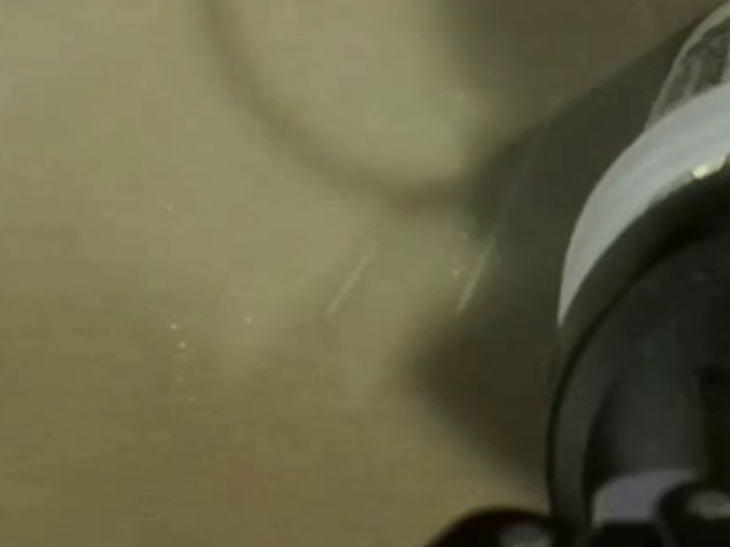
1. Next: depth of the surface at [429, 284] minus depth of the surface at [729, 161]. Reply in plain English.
The surface at [429, 284] is 18.9 centimetres farther back.
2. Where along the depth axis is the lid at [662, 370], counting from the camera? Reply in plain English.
17.5 centimetres or so.
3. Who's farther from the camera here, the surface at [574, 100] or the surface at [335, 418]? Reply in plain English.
Looks like the surface at [335, 418].
